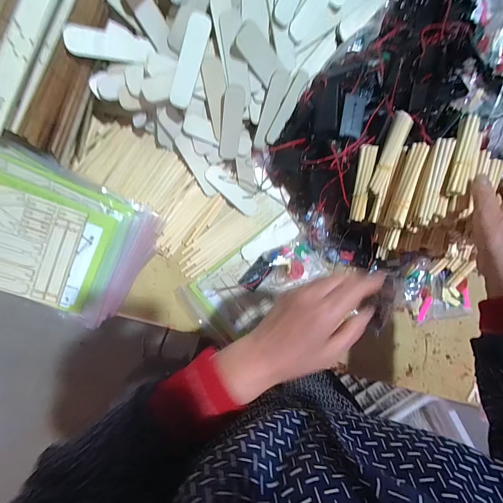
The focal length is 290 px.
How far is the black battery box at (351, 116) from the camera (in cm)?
40.6
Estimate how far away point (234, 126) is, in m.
0.420
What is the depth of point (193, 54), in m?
0.366
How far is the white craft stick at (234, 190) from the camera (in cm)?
48.5
